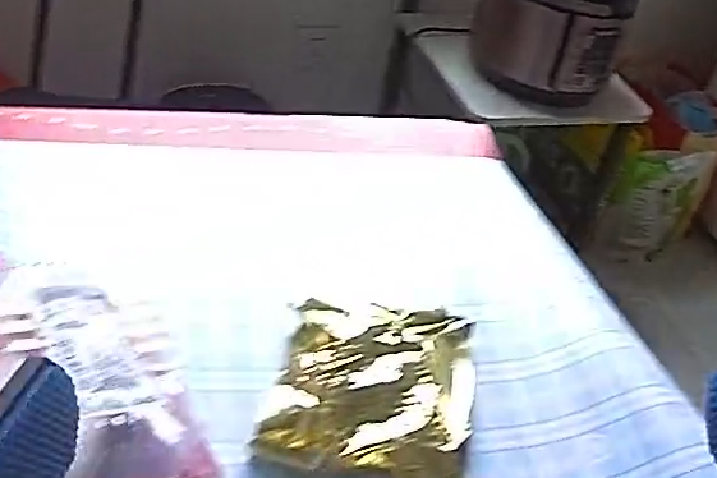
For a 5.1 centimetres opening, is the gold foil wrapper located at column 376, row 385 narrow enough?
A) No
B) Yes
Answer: A
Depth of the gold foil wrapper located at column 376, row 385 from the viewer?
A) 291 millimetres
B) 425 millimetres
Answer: B
